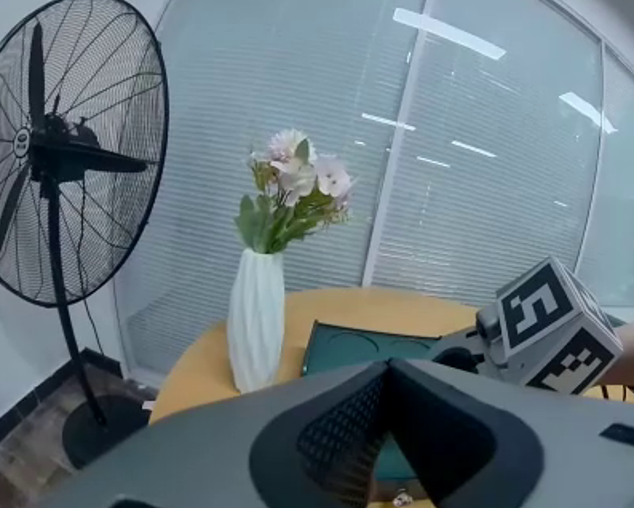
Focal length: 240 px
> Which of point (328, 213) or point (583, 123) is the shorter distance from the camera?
point (328, 213)
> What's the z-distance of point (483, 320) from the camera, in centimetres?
16.1 cm
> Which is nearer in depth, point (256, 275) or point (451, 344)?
point (451, 344)
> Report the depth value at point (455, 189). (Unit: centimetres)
77.8 cm
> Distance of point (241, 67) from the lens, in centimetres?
76.9 cm
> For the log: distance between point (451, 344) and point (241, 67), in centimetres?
104.1 cm
